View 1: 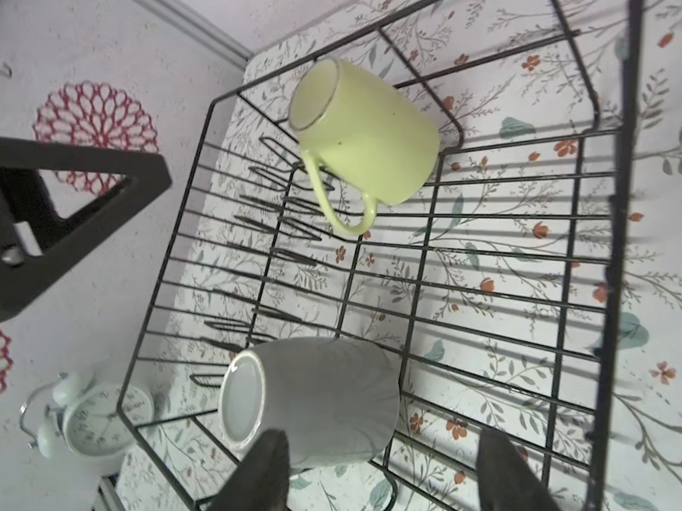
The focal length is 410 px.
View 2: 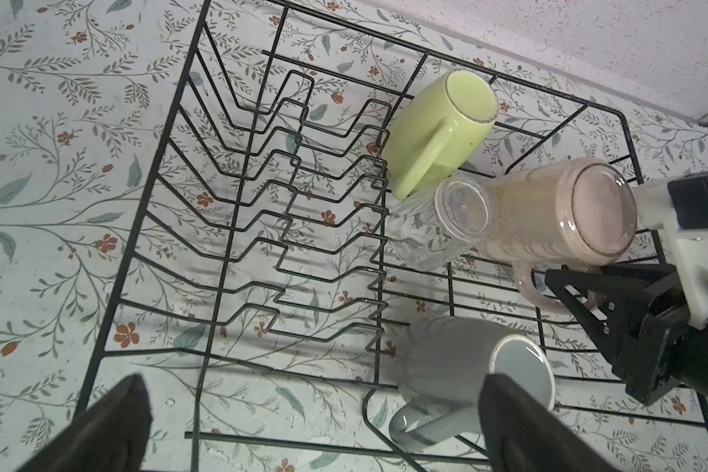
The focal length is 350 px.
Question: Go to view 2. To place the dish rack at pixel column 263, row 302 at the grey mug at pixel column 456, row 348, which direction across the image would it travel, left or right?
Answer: right

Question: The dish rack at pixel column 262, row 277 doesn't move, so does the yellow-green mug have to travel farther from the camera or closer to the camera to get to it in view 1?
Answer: farther

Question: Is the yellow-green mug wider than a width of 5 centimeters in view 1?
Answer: yes

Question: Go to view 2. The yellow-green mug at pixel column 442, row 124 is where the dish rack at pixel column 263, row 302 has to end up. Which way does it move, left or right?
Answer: right

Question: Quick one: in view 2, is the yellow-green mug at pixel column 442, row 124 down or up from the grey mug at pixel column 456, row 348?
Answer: up

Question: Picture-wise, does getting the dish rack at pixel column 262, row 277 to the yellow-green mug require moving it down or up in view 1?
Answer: up

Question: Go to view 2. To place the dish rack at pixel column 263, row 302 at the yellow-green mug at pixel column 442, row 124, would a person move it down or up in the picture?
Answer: up

